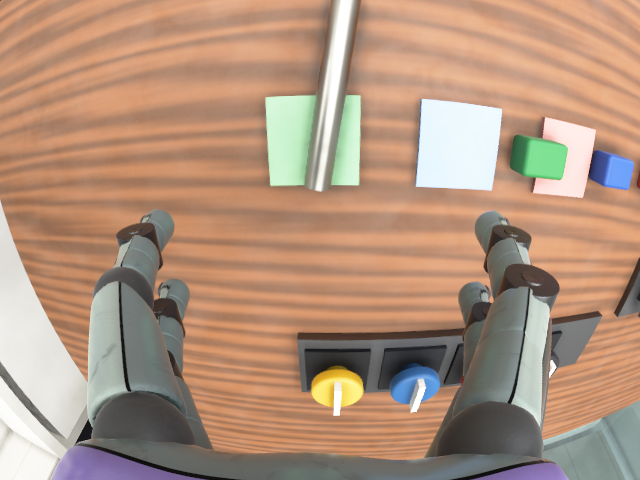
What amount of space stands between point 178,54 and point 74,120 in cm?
12.3

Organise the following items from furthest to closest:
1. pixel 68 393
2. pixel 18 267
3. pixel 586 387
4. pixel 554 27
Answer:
pixel 68 393
pixel 18 267
pixel 586 387
pixel 554 27

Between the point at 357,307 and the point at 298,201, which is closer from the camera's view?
the point at 298,201

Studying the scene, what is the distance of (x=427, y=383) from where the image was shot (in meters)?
0.27

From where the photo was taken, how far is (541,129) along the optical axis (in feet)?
0.66

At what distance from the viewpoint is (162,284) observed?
0.14 metres

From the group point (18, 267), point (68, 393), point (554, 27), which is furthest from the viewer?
point (68, 393)

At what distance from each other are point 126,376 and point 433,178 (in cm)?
22.7

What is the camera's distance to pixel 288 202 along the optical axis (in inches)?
9.52

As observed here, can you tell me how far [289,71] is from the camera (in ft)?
0.65

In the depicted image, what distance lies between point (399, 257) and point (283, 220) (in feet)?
0.34

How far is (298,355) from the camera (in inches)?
11.98

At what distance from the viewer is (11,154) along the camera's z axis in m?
0.22

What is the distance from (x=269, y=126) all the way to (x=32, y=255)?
0.35 metres

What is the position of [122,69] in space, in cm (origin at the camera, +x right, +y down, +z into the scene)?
(-16.0, -13.8, 19.1)

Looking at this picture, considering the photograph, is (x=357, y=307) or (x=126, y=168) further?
(x=357, y=307)

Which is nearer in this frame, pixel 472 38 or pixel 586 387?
pixel 472 38

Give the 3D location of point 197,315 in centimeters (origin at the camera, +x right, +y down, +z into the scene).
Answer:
(-12.7, 7.8, 30.0)

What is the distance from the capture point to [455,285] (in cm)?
27.3

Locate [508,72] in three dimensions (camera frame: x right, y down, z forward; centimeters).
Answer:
(14.4, -12.8, 18.5)

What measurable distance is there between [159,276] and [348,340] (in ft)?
0.65

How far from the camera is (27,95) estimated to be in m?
0.19

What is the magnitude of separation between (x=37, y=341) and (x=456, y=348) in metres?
1.25
